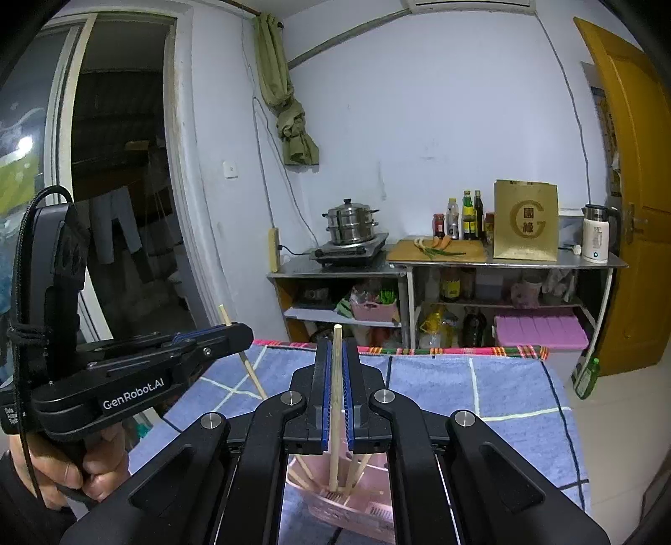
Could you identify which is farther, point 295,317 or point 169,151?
point 295,317

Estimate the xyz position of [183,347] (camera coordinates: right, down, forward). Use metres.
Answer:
(-0.081, 0.036, 0.120)

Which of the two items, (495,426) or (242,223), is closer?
(495,426)

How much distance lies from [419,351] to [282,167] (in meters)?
1.336

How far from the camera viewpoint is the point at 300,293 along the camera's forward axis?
4.984 ft

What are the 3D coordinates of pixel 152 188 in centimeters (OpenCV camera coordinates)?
(-209.0, -107.7, 230.1)

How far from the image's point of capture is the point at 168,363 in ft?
0.319

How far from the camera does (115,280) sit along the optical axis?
2405 mm

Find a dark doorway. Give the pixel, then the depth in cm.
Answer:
(122, 189), 182.5 cm

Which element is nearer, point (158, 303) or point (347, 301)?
point (347, 301)

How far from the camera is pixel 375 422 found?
0.231ft

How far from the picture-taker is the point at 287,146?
1445 mm

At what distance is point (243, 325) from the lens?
167 mm

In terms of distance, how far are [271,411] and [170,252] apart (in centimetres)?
336.9

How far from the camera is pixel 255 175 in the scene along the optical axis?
4.131 feet

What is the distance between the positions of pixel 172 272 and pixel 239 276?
95.12 inches

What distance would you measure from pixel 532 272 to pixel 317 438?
1536mm

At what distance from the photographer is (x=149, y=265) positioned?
9.335 ft
